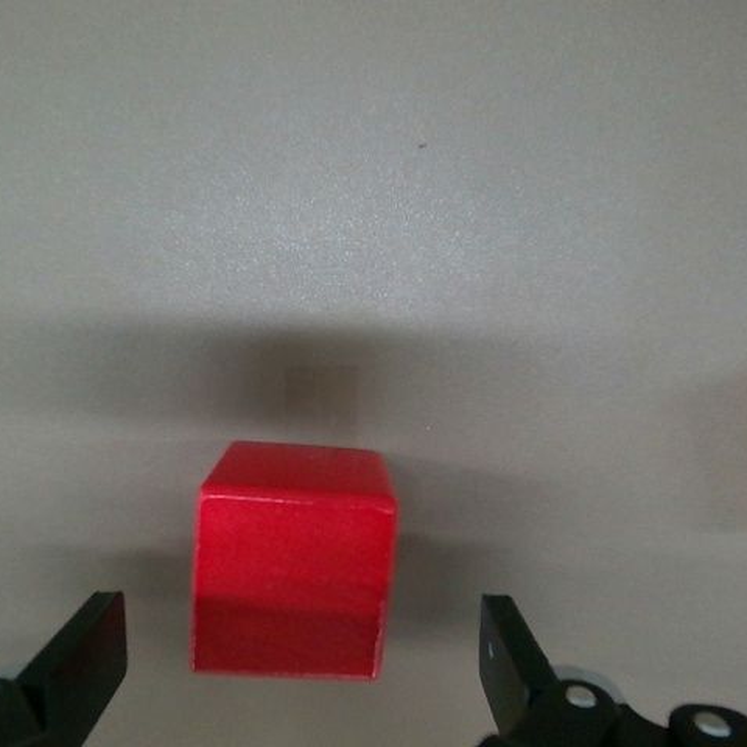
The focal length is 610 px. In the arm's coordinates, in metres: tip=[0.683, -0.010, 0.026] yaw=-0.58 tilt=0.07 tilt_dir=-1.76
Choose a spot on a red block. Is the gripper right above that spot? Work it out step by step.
Red block: pixel (294, 553)
Spot straight below the gripper: (304, 608)
Error right in the image ≈ -0.001 m
Error up in the image ≈ 0.028 m
Image right, in the arm's axes = (cos(yaw), sin(yaw)) = (cos(-0.58), sin(-0.58)) = (0.836, -0.548)
Image up, in the arm's axes = (-sin(yaw), cos(yaw)) = (0.548, 0.836)
Move = error right × image right + error up × image up = -0.001 × (0.836, -0.548) + 0.028 × (0.548, 0.836) = (0.015, 0.024) m
New position = tip + move = (0.683, -0.010) + (0.015, 0.024) = (0.698, 0.014) m
Distance to move = √(0.015² + 0.024²) = 0.028 m
Lined up (within 0.02 m)? 0.028 ≥ 0.02, so no
